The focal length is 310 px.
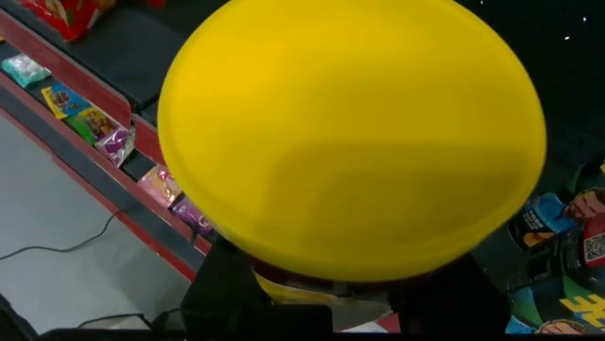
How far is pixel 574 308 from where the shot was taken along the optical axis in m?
0.193

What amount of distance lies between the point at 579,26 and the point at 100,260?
1.353 meters

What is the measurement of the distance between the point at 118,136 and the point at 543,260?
90.1cm

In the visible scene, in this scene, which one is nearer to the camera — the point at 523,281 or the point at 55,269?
the point at 523,281

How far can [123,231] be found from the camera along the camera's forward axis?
1171mm

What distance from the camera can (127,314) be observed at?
1.064 metres

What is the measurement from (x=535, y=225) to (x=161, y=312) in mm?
1105

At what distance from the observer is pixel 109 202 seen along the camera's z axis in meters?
1.160

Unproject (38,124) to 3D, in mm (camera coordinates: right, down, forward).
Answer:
(-1063, -173, 1286)

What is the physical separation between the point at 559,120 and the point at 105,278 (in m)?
1.293

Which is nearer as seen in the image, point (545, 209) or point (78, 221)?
point (545, 209)

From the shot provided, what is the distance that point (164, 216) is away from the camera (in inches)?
30.62

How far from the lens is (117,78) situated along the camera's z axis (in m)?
0.429

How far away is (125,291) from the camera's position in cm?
108.1

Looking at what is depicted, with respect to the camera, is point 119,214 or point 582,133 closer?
point 582,133

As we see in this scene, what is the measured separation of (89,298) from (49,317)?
0.116 m

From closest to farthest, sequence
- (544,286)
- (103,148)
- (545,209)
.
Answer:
(544,286)
(545,209)
(103,148)

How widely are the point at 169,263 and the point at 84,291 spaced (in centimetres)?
28.1

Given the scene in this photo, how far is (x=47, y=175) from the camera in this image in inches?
49.19

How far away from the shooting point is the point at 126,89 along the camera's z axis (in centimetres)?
41.9

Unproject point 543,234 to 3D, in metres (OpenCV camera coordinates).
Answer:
(0.236, 0.065, 0.312)

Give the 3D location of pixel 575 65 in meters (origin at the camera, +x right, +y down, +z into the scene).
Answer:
(0.290, -0.108, 0.342)

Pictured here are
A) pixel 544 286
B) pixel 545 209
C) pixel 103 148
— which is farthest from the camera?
pixel 103 148
